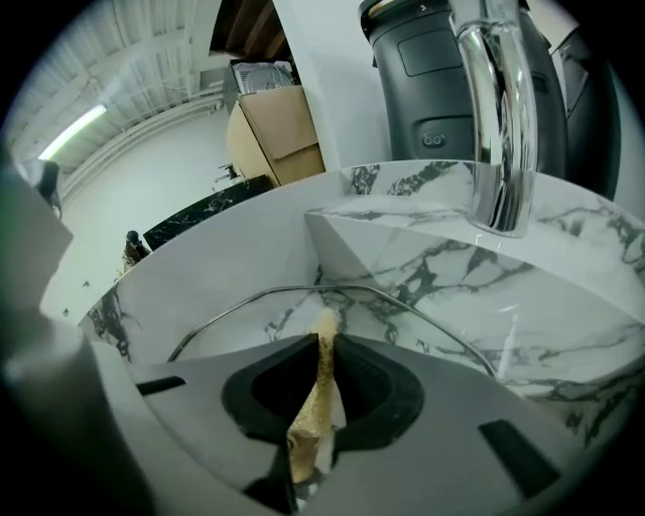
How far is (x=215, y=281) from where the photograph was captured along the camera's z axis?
5.98 inches

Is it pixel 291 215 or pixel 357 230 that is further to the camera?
pixel 291 215

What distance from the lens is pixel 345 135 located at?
46.8 centimetres

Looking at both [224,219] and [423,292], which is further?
[224,219]

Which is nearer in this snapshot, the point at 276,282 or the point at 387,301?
the point at 387,301

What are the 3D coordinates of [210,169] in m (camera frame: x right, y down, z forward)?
(-1.748, -1.381, 1.822)

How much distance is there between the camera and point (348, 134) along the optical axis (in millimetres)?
474

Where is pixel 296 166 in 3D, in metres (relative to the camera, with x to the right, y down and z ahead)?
(-0.103, -0.353, 0.523)

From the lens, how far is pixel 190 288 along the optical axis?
5.32 inches

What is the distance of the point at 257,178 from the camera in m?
0.522

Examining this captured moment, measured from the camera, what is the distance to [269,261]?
0.624ft

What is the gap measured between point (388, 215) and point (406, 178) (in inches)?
2.52

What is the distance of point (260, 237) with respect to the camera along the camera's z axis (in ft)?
0.566

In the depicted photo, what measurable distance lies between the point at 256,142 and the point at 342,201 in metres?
0.475

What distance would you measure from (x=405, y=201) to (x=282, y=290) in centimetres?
19.8

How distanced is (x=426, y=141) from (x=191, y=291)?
22.93 inches

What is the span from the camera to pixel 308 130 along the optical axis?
0.472 meters

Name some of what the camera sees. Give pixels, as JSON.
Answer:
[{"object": "glass pot lid", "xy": [251, 325]}]
